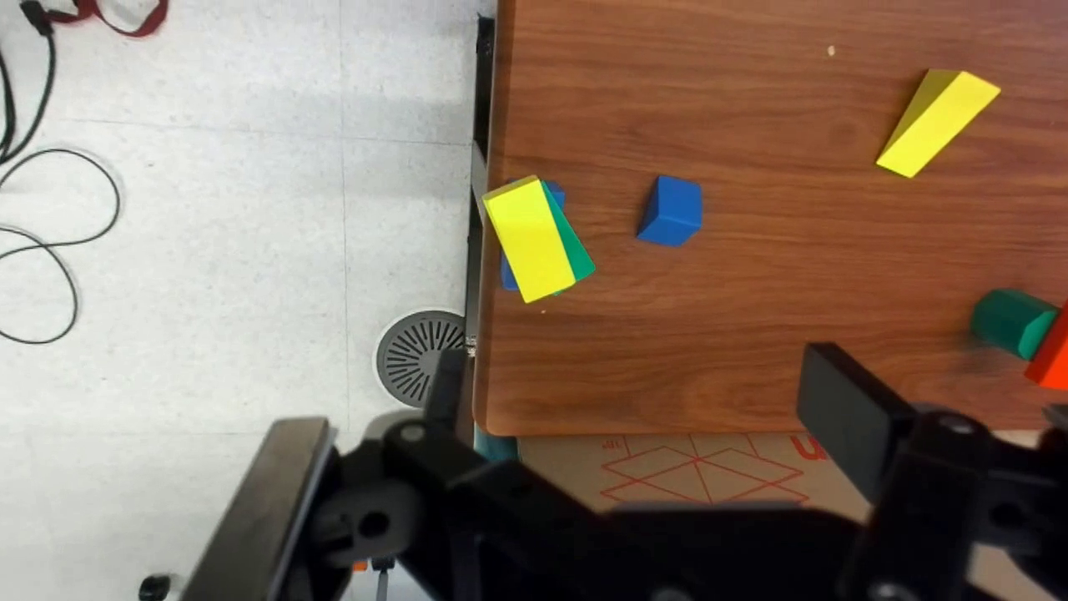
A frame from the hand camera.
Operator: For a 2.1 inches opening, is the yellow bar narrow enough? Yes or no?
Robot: Yes
